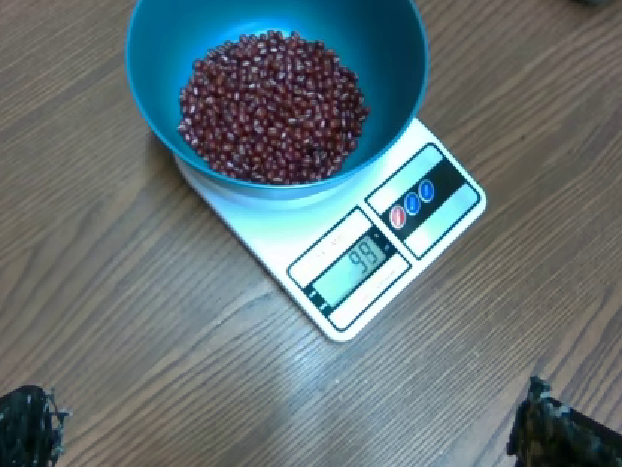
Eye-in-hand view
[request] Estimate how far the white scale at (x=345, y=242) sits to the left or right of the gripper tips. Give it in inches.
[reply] 1.5 in right.
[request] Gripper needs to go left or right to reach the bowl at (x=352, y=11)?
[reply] Right.
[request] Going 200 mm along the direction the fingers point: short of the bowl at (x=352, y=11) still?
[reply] Yes.
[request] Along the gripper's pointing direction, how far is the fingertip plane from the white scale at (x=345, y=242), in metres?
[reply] 0.222 m.
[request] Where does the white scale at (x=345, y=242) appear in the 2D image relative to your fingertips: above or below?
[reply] Above.
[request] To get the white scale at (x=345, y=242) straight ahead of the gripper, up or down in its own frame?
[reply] Down.
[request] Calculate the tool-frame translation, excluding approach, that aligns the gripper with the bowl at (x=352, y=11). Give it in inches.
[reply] 1.6 in right, then 2.8 in up.
